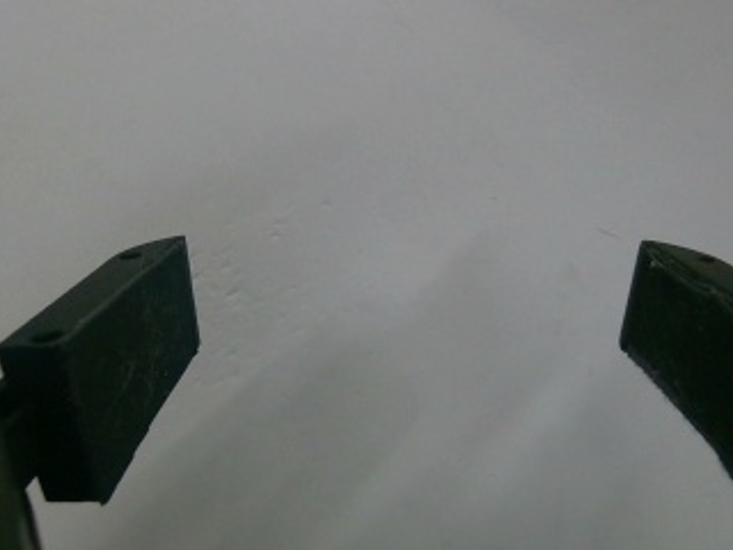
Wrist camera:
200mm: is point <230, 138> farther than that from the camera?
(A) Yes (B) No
B
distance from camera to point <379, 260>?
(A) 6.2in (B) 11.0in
A
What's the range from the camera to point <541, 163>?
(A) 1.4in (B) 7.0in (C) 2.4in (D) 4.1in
B
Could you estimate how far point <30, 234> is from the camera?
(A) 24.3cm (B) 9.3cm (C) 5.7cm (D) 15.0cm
D
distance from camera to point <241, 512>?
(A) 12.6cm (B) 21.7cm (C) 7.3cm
A
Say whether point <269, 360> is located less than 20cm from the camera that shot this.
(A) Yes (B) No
A
